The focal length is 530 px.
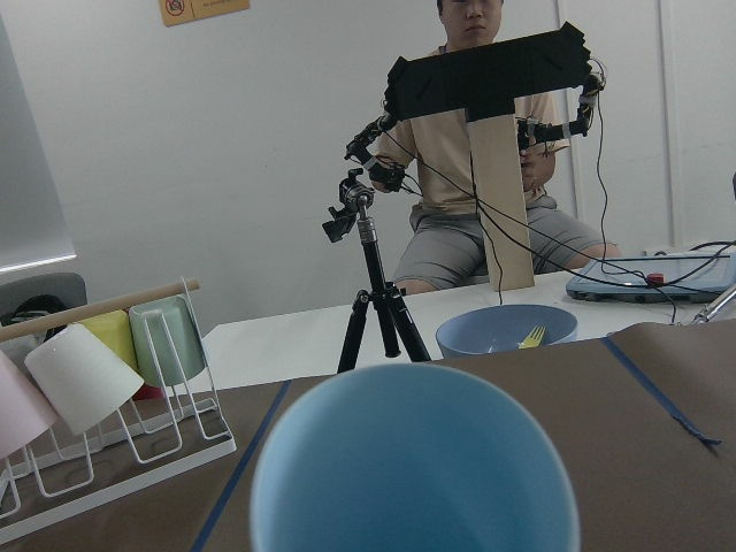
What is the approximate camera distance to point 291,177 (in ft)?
8.284

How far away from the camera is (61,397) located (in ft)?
1.534

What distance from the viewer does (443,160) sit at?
1642mm

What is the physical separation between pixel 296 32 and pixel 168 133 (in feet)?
2.455

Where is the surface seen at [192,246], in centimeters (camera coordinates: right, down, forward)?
(-86.2, -15.9, 262.1)

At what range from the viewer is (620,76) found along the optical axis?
2.362 m

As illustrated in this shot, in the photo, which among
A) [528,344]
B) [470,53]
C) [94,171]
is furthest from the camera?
[94,171]

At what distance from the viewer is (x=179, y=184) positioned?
2548 millimetres

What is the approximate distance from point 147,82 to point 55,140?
53.8 centimetres

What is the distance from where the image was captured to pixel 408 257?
1510 mm

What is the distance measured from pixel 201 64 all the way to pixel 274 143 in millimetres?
465

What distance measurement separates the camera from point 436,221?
1655 millimetres

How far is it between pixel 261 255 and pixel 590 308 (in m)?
1.860

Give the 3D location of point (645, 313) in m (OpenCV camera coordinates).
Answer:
(0.497, 0.061, 0.958)

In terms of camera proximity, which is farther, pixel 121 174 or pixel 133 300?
pixel 121 174

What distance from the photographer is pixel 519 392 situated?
0.556 meters

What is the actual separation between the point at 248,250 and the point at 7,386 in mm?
2195

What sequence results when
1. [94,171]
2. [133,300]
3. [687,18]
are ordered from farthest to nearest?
[94,171], [687,18], [133,300]

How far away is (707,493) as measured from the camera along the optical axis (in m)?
0.370

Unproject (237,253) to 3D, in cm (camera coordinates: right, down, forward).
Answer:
(-64.2, -12.5, 262.2)

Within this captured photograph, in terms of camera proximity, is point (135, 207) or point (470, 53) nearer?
point (470, 53)

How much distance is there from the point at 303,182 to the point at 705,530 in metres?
2.335

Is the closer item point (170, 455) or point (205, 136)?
point (170, 455)
